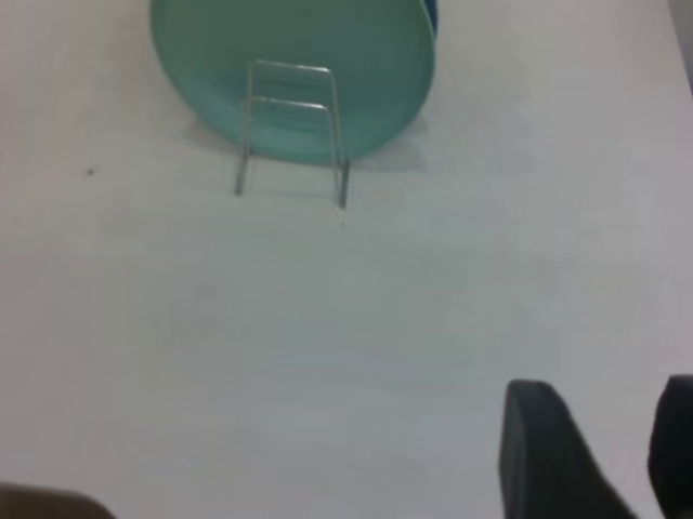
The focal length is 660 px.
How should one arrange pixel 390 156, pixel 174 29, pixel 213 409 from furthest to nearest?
1. pixel 390 156
2. pixel 174 29
3. pixel 213 409

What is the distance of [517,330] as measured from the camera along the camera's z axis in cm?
46.9

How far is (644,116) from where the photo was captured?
1.905 feet

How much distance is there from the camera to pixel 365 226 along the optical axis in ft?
1.68

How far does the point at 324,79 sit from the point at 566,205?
0.22m

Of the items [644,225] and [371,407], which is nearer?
[371,407]

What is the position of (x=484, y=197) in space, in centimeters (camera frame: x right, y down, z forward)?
(11.5, -5.5, 52.9)

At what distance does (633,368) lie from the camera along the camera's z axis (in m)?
0.46

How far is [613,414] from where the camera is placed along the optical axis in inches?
17.29

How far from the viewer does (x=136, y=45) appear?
604 mm

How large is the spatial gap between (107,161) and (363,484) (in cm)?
32.4

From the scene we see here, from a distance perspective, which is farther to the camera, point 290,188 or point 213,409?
point 290,188

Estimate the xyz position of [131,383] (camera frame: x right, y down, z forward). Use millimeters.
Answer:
(-139, 79, 440)

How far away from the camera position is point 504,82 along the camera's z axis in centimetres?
59.6

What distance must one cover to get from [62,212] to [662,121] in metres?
0.50

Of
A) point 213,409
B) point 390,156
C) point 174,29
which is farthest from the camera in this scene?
point 390,156

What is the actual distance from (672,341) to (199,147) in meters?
0.39

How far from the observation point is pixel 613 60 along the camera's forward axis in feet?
2.02

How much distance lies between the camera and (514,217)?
0.52m

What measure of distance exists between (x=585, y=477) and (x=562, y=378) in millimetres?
381

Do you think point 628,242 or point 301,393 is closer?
point 301,393

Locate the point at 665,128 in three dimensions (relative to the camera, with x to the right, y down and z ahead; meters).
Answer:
(0.280, -0.119, 0.574)

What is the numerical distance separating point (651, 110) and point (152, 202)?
43.4 cm
